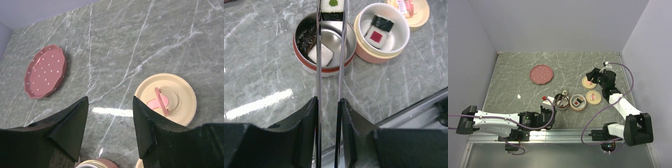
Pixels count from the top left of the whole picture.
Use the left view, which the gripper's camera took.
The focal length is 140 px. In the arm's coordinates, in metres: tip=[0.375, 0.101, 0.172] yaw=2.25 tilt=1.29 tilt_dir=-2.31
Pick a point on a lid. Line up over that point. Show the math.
Lid: at (178, 94)
Spot straight below the gripper: (149, 118)
Offset right in the image ≈ 0.063 m
Offset up in the image ≈ 0.039 m
Image right, in the arm's axes = (cos(yaw), sin(yaw)) = (cos(2.25), sin(2.25)) = (-0.628, 0.778)
Image up, in the arm's axes = (-sin(yaw), cos(yaw)) = (-0.778, -0.628)
Move = offset right × image right + offset up × image up = 0.063 × (-0.628, 0.778) + 0.039 × (-0.778, -0.628) = (-0.070, 0.025) m
Goal = tip + move = (0.375, 0.101) + (-0.070, 0.025) = (0.305, 0.126) m
Distance to move = √((-0.070)² + 0.025²) = 0.074 m
Already lined up (within 0.02 m)? 0.074 ≥ 0.02, so no
